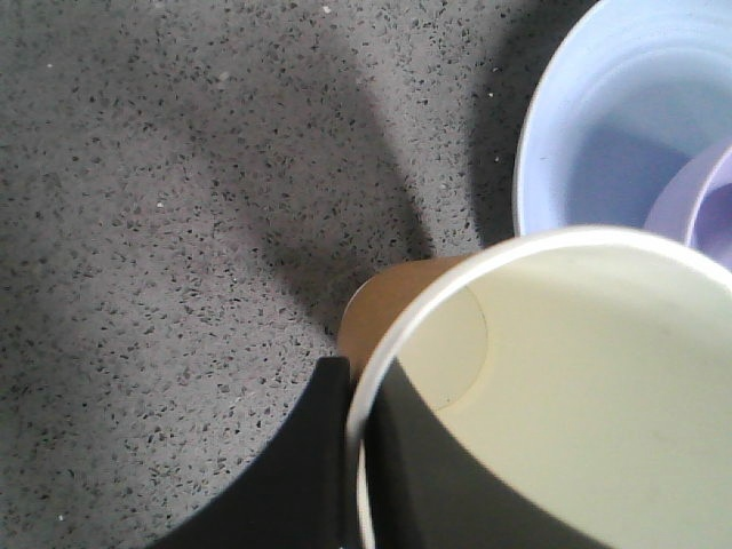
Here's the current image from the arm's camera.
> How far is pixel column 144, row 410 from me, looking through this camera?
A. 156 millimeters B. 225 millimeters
B.
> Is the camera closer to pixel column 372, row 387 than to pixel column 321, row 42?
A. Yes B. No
A.
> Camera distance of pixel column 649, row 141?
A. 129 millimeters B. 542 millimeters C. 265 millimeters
C.
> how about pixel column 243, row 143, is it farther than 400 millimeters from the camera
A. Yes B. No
B.
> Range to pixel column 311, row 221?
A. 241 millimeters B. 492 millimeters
A.
